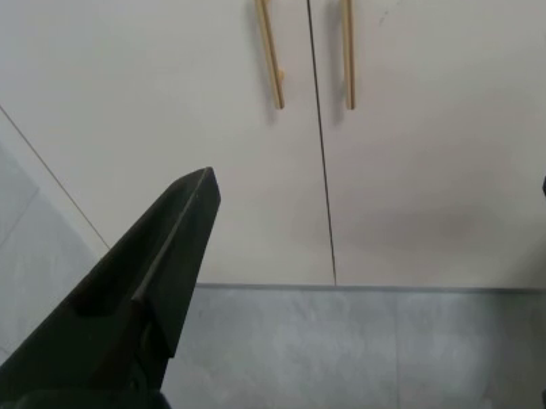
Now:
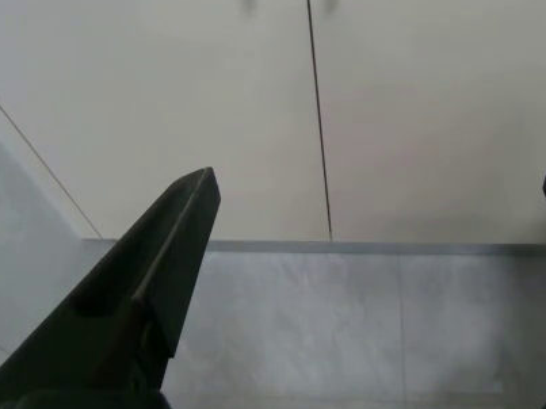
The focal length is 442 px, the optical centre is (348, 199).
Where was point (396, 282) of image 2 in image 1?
[392, 318]
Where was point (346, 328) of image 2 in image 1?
[348, 360]
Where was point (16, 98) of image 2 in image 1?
[74, 180]
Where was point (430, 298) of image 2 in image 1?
[422, 333]
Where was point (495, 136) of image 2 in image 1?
[475, 208]
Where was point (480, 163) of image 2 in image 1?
[463, 228]
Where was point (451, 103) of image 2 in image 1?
[437, 186]
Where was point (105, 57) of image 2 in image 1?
[150, 153]
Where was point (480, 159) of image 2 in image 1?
[463, 225]
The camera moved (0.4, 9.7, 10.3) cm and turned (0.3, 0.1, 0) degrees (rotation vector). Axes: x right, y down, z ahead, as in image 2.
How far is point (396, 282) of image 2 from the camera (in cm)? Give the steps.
In image 1: (392, 318)
Lens distortion: small
With the camera's turn undone = (392, 318) rotated by (-0.3, -0.1, 0) degrees = (391, 320)
Shift in y = 320 - 282 = 38 px
Pixels from centre = 320 - 199 = 121 px
Depth = (focal length * move down - pixels from centre * move ahead) / shift = (442 * 9.7 - 121 * 10.3) / 38 = (4287.4 - 1246.3) / 38 = 3041.1 / 38 = 80.0 cm
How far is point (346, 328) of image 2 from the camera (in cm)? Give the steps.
In image 1: (348, 360)
Lens distortion: small
With the camera's turn undone = (348, 360) rotated by (-0.3, -0.1, 0) degrees = (347, 363)
Shift in y = 363 - 328 = 35 px
Pixels from centre = 363 - 199 = 164 px
Depth = (focal length * move down - pixels from centre * move ahead) / shift = (442 * 9.7 - 164 * 10.3) / 35 = (4287.4 - 1689.2) / 35 = 2598.2 / 35 = 74.2 cm
